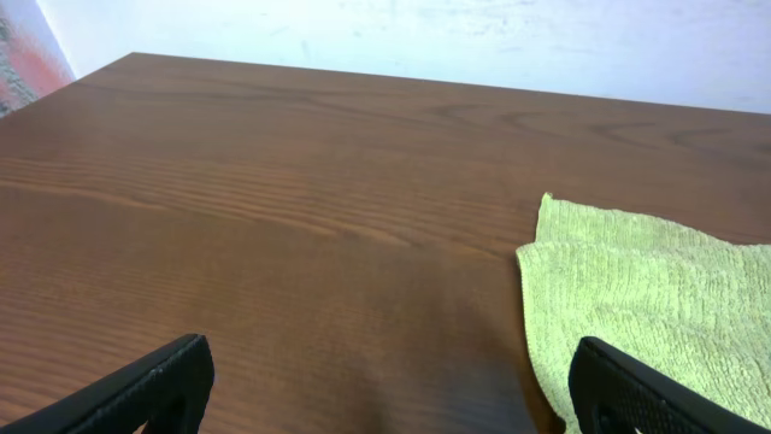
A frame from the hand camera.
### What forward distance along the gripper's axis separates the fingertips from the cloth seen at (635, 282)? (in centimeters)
17.3

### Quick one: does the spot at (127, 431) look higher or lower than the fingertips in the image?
lower

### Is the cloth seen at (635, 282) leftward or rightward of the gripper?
right

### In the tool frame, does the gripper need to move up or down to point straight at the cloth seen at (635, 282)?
down

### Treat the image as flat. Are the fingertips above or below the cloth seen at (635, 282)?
below

